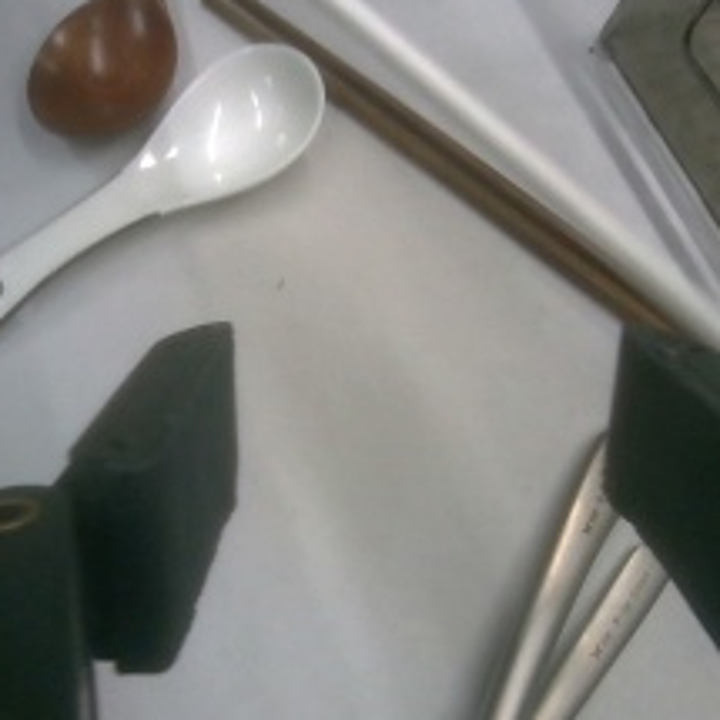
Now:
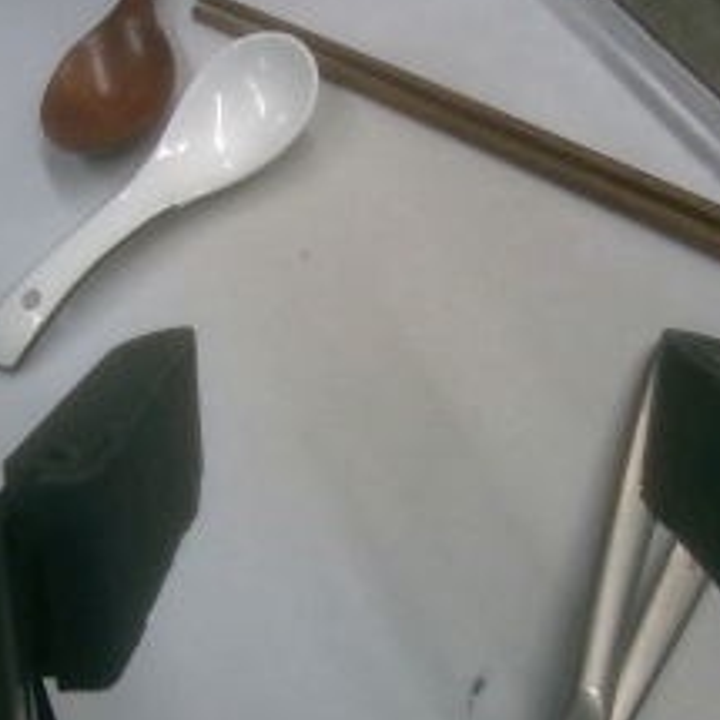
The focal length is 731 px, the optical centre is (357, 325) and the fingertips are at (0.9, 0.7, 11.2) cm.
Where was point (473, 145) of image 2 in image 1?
[462, 199]
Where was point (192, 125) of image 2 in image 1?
[187, 129]
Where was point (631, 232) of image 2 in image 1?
[596, 316]
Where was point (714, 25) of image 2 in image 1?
[708, 121]
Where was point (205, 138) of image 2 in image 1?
[198, 146]
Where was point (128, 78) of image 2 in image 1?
[125, 61]
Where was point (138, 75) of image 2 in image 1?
[136, 59]
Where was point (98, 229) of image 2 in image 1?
[75, 225]
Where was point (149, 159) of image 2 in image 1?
[137, 156]
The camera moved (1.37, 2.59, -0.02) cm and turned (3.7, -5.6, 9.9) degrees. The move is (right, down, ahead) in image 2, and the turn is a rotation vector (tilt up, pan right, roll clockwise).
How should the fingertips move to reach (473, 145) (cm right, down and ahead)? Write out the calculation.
Match in image 1: (462, 199)
Lens distortion: small
With the camera's turn undone = (462, 199) rotated by (-3.7, 5.6, -9.9) degrees = (515, 223)
Disparity in y = 223 - 145 = 78 px
Pixels from centre = 223 - 325 = -102 px
Depth = (focal length * move down - pixels from centre * move ahead) / disparity = (731 * 2.59 - (-102) * (-0.02)) / 78 = (1893.29 - 2.04) / 78 = 1891.25 / 78 = 24.2 cm
Right of the camera = (x - centre x) * depth / focal length = (473 - 357) * 24.2 / 731 = 3.8 cm
Down from the camera = (y - centre y) * depth / focal length = (145 - 325) * 24.2 / 731 = -6.0 cm
Offset = (right, down, depth) - fingertips = (3.8, -6.0, 24.2) - (0.9, 0.7, 11.2) = (2.9, -6.7, 13.0) cm
Is that point where the fingertips would close? no
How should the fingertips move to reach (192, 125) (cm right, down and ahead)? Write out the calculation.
Match in image 1: (187, 129)
Lens distortion: small
With the camera's turn undone = (187, 129) rotated by (-3.7, 5.6, -9.9) degrees = (236, 207)
Disparity in y = 207 - 125 = 82 px
Pixels from centre = 207 - 325 = -118 px
Depth = (focal length * move down - pixels from centre * move ahead) / disparity = (731 * 2.59 - (-118) * (-0.02)) / 82 = (1893.29 - 2.36) / 82 = 1890.93 / 82 = 23.1 cm
Right of the camera = (x - centre x) * depth / focal length = (192 - 357) * 23.1 / 731 = -5.2 cm
Down from the camera = (y - centre y) * depth / focal length = (125 - 325) * 23.1 / 731 = -6.3 cm
Offset = (right, down, depth) - fingertips = (-5.2, -6.3, 23.1) - (0.9, 0.7, 11.2) = (-6.1, -7.0, 11.9) cm
Is that point where the fingertips would close? no
